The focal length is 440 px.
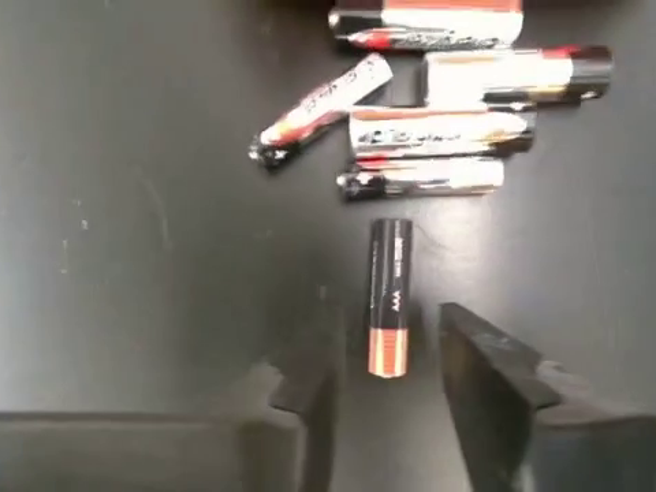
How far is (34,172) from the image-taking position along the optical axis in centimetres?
13.5

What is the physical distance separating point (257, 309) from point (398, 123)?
68 mm

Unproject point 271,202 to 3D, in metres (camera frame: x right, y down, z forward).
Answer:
(-0.017, -0.013, 0.134)

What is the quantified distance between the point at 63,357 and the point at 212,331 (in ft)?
0.15

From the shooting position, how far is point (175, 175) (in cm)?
13.4

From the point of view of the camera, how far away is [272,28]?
0.13m

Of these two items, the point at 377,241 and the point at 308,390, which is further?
the point at 377,241

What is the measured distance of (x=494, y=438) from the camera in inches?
2.91

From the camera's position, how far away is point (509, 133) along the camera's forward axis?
0.12 metres

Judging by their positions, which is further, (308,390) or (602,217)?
(602,217)

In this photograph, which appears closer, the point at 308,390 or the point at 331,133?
the point at 308,390

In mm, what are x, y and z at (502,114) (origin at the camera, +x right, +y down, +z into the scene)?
(48, -36, 121)

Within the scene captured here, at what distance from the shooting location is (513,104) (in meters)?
0.12

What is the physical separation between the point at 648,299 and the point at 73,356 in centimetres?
17.7

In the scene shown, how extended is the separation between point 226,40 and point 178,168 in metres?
0.04

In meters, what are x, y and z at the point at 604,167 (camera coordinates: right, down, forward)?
(0.084, -0.024, 0.131)

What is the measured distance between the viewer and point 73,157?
0.14 metres

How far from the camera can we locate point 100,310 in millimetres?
135

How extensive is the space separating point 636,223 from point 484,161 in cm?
5.4

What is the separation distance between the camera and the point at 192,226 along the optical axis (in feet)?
0.44

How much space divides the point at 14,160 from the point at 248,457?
13.8 centimetres
